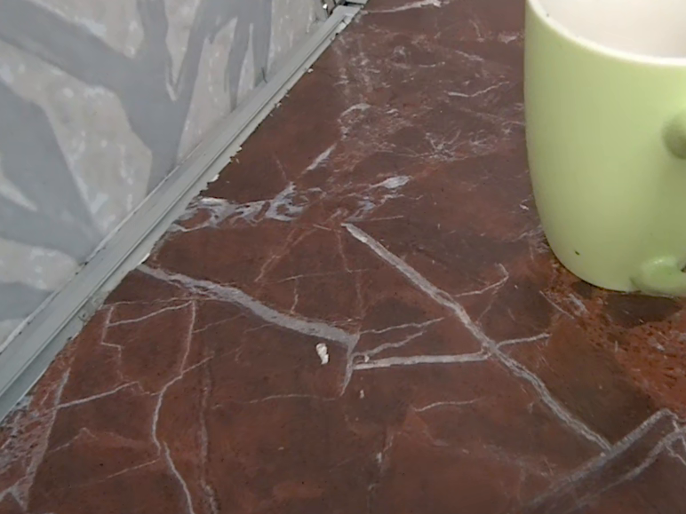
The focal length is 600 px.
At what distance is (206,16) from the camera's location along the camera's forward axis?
1.299 feet

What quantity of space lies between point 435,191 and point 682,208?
0.123 meters

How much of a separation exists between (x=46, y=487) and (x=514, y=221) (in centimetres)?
19.0

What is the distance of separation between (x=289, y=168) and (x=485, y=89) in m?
0.114

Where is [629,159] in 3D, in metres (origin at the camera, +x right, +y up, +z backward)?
(0.083, 0.026, -0.160)

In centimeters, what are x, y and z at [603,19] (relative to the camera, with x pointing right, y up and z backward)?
(9.6, 8.2, -20.1)

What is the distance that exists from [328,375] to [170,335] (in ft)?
0.221

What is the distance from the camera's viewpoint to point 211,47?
0.406m

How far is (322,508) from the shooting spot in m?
0.194

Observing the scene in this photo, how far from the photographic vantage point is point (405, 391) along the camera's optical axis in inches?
8.35

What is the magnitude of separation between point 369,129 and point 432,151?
3.9cm

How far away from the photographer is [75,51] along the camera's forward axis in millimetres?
328

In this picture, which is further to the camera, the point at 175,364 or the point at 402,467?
the point at 175,364

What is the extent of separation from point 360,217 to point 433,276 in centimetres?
4.8

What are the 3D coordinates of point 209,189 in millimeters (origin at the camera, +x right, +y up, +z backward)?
(-60, 31, -302)

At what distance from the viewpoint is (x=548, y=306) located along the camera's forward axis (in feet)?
0.724

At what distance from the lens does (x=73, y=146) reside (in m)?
0.339

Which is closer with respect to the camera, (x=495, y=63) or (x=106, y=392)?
(x=106, y=392)

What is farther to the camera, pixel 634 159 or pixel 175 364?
pixel 175 364

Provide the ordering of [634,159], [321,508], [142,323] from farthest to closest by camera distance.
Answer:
[142,323] → [321,508] → [634,159]

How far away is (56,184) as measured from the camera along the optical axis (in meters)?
0.336

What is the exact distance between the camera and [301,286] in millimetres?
253

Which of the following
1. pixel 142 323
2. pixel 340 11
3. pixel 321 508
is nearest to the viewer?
pixel 321 508
